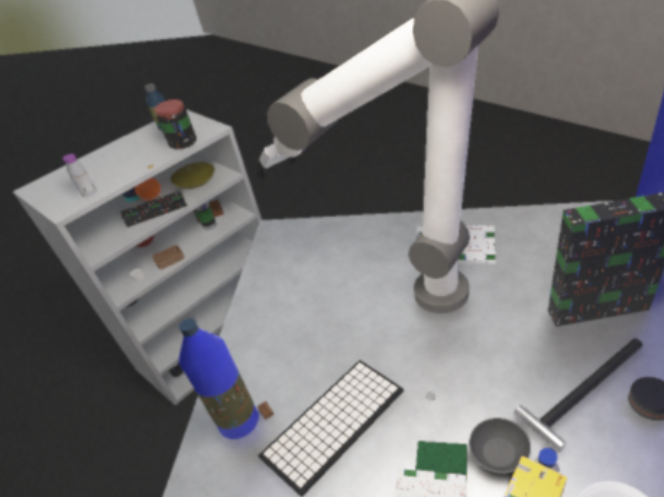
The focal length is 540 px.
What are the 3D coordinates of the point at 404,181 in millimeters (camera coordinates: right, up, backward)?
(399, 365, -2913)

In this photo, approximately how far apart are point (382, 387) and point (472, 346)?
0.768 ft

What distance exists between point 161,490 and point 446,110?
1519 millimetres

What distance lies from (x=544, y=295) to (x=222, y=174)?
3.765 feet

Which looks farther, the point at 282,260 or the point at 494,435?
the point at 282,260

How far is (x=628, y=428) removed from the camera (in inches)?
38.26

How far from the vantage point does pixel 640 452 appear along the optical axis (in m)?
0.932

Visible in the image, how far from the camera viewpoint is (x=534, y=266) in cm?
135.0

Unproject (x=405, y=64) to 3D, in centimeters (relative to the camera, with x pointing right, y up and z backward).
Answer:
(12.9, 31.7, -93.5)

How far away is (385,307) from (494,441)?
442mm

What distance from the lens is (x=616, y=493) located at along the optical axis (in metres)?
0.874

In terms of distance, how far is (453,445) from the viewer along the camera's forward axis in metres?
0.982

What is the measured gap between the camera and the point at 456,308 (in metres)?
1.273

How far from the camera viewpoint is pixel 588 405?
1025 mm

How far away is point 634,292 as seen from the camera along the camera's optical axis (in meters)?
1.135
